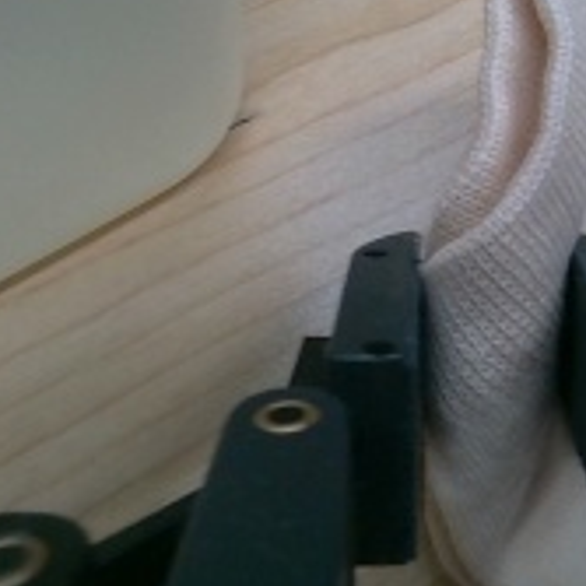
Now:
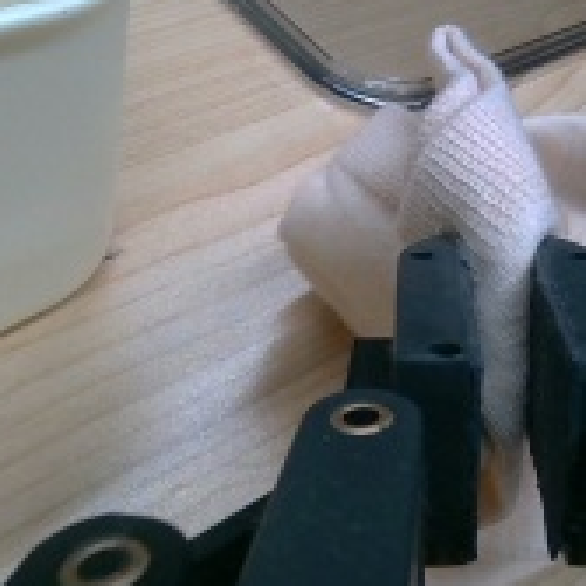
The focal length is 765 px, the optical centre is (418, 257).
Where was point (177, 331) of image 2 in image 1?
[331, 217]
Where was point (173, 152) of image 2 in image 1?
out of view
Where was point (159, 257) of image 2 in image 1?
[306, 120]
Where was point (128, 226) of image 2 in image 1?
[266, 80]
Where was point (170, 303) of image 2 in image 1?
[321, 180]
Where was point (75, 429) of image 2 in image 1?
[206, 349]
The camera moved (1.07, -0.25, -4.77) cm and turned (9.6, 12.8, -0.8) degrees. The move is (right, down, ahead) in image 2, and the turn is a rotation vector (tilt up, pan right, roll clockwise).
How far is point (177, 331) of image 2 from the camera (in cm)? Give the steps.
Match in image 1: (331, 217)
Lens distortion: small
With the camera's turn undone = (331, 217) rotated by (-9.6, -12.8, 0.8) degrees = (149, 345)
Disparity in x = 149 − 177 = -28 px
Pixels from centre = 149 − 418 = -269 px
Depth = (focal length × move right − pixels from centre × move ahead) ÷ disparity = (765 × 1.07 − (-269) × (-4.77)) ÷ (-28) = (818.55 − 1283.13) ÷ (-28) = -464.58 ÷ (-28) = 16.6 cm
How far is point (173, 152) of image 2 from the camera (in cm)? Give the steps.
Match in image 1: out of view, so can't triangulate
Estimated depth ≈ 19.9 cm
